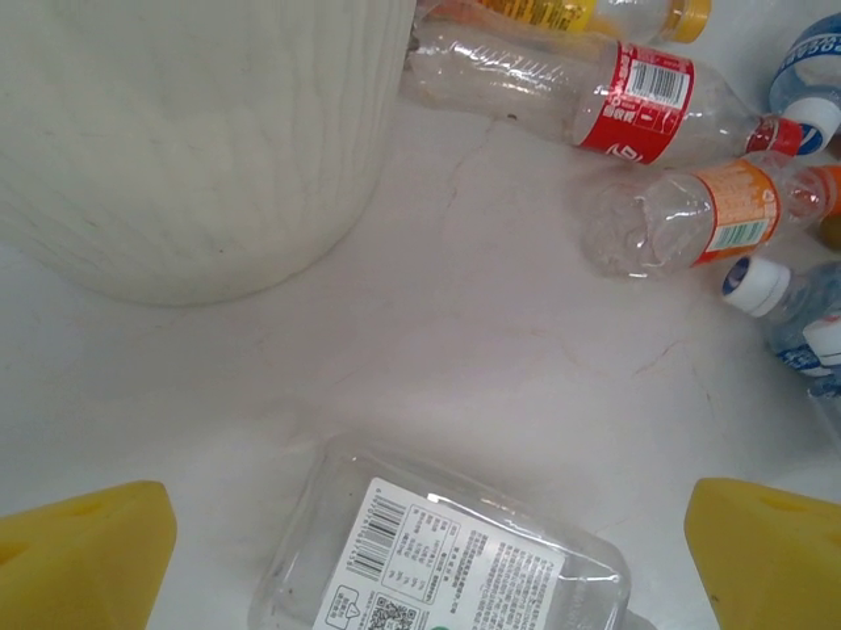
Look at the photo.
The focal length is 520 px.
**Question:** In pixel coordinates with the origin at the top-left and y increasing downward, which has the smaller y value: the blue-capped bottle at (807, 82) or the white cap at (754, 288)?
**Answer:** The blue-capped bottle

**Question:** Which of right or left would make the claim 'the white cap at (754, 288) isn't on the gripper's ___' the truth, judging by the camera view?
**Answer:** Left

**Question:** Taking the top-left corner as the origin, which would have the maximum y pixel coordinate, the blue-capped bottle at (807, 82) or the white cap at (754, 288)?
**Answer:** The white cap

